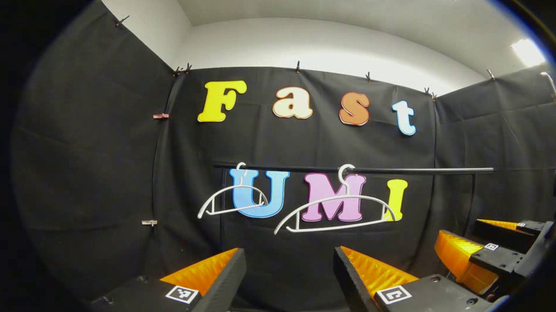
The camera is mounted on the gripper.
The spot at pixel (318, 137) or the spot at pixel (361, 43), farther from camera?
Answer: the spot at pixel (361, 43)
In terms of depth, which comes first from the camera: the spot at pixel (305, 53) or the spot at pixel (297, 275)?
Answer: the spot at pixel (297, 275)
From the camera, how far is the spot at pixel (199, 233) (cm)? No need to be exact.
Answer: 95 centimetres
Find the distance between the spot at pixel (361, 43) and the spot at pixel (318, 137). Give it in cm. No need to be exact.
Answer: 118 centimetres
Tell me the distance from the camera to the spot at pixel (180, 203). Give it in cm. No need to be exact.
Answer: 97 centimetres
Report the depth value at the spot at pixel (147, 86). Give it in cm. No need to be exact.
Answer: 88 centimetres
Give an estimate of the distance between the spot at pixel (199, 233) and the spot at pixel (305, 53). Give it in cm. No need to be exact.
Answer: 160 centimetres
